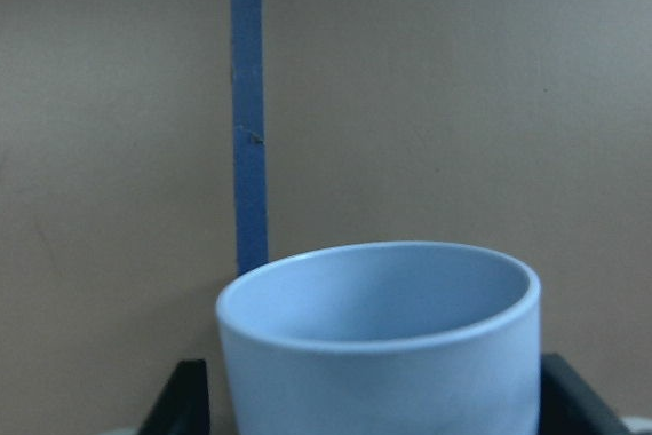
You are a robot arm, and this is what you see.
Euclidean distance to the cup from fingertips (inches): 2
